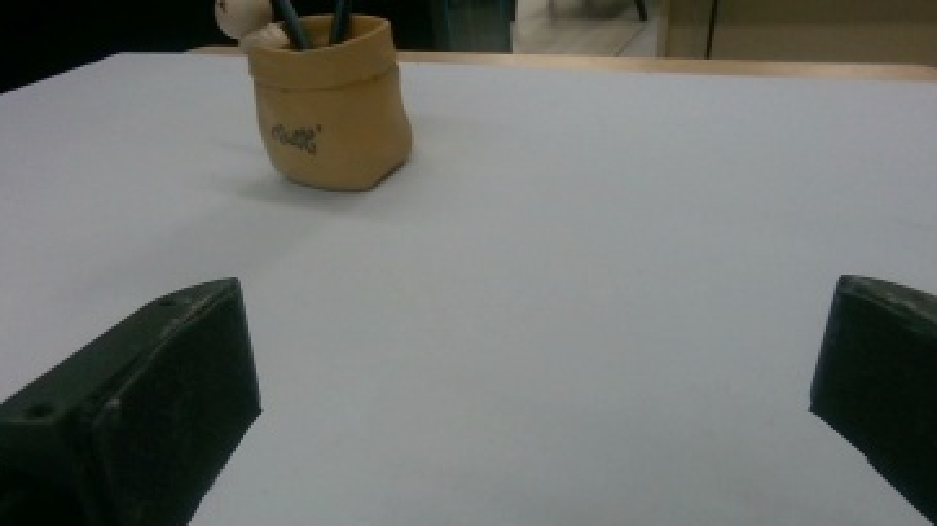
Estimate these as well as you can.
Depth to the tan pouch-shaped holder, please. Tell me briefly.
Looks like 28.6 centimeters.
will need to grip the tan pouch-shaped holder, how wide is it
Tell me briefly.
roughly 7.8 centimeters
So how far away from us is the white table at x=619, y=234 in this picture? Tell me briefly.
Estimated at 25.6 centimeters.
